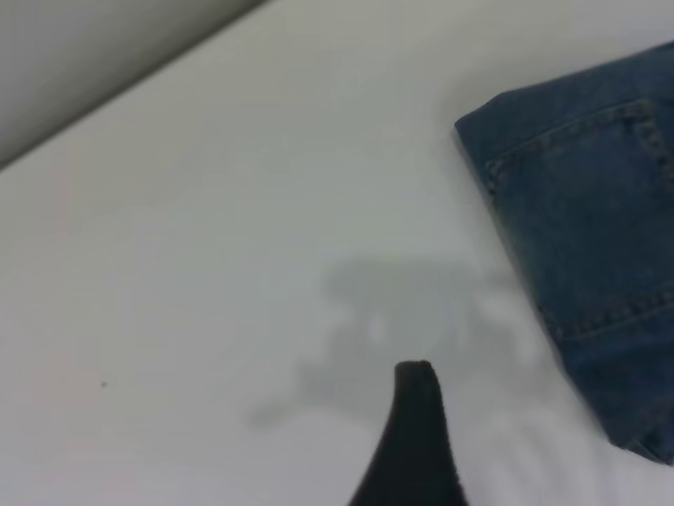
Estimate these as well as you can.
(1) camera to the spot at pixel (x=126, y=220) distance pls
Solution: ~44.5 cm
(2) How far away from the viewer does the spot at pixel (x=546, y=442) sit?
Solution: ~39.9 cm
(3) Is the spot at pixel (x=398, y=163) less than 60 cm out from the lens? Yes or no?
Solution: Yes
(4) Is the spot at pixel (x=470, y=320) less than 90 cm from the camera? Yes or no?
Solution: Yes
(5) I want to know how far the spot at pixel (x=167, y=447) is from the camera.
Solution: ~41.3 cm
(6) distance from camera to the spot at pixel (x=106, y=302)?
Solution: ~43.4 cm
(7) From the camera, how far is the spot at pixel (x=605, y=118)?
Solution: ~39.8 cm
